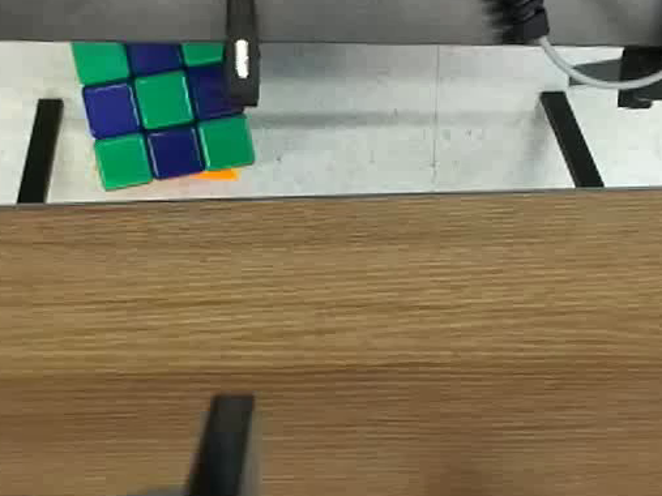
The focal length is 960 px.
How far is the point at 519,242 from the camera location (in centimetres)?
60.7

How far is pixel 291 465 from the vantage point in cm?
61.8

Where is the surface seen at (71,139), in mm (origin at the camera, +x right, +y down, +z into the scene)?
(-345, -144, 1303)

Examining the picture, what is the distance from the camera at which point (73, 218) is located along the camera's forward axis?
583 millimetres

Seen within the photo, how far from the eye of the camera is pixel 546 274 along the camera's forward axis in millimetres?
612

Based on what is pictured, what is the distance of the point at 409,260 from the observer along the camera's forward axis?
0.604m

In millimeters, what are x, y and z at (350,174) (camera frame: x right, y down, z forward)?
(28, -100, 1332)

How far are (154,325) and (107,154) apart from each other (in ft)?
1.978

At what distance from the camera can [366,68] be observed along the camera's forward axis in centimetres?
131.3

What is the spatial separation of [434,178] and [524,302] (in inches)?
29.12

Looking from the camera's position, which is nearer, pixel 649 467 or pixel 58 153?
pixel 649 467

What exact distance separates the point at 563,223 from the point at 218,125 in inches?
24.96

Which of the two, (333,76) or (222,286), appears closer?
(222,286)

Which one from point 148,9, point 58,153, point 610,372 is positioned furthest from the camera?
point 58,153

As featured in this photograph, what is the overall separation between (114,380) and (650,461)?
361 mm

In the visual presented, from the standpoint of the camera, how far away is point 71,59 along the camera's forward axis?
1306mm

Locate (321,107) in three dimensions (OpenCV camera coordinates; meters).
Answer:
(-0.012, -0.189, 1.316)

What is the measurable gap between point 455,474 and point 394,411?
0.061 metres

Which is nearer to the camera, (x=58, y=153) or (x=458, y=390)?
(x=458, y=390)

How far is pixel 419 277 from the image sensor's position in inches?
23.87

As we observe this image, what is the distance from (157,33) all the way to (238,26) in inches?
2.21

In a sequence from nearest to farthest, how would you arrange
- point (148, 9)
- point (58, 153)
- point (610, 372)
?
point (148, 9), point (610, 372), point (58, 153)

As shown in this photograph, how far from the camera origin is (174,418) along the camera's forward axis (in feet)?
1.991
